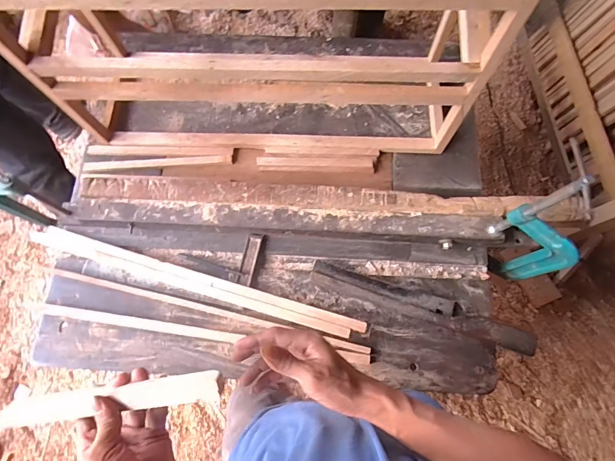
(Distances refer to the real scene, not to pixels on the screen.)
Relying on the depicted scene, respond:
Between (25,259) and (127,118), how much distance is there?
3.380 feet

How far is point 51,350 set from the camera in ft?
2.088

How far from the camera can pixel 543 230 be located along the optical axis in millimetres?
536

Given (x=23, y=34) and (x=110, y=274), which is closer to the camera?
(x=23, y=34)

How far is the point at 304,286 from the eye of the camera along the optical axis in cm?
65.9

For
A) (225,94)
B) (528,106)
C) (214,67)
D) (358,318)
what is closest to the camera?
(214,67)

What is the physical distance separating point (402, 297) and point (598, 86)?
1266mm

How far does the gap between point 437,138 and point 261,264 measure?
40.6cm

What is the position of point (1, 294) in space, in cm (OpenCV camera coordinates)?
(-114.0, 23.9, 138.3)

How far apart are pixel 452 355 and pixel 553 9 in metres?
1.496

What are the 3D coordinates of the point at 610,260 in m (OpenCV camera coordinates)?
(1.075, 0.105, 1.321)

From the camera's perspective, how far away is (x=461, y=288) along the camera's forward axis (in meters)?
0.654

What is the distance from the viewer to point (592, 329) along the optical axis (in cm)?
128.4

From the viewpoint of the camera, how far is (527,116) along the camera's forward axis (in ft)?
4.821

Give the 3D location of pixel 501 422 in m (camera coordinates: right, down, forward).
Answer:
(0.623, 0.618, 1.196)

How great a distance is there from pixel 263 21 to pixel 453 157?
114.0 cm

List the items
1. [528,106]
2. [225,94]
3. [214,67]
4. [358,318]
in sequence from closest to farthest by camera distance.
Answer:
[214,67]
[225,94]
[358,318]
[528,106]

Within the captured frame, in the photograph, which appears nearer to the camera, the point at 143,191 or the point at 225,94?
the point at 225,94

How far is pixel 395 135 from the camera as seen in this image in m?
0.748

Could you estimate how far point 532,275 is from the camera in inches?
26.11

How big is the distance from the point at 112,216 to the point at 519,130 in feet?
4.803

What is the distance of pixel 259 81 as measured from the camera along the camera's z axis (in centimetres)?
55.5
